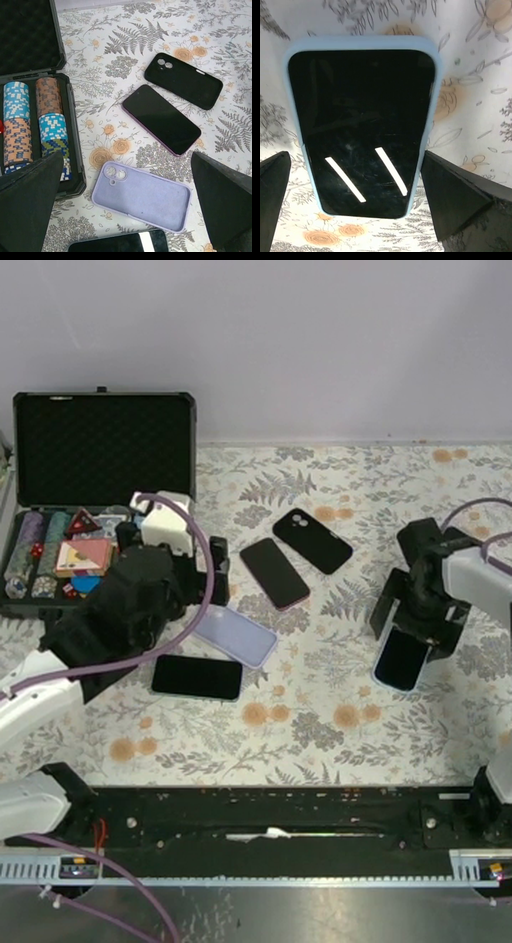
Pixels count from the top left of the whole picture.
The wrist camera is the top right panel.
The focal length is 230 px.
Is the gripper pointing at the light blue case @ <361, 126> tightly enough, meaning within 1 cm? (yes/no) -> no
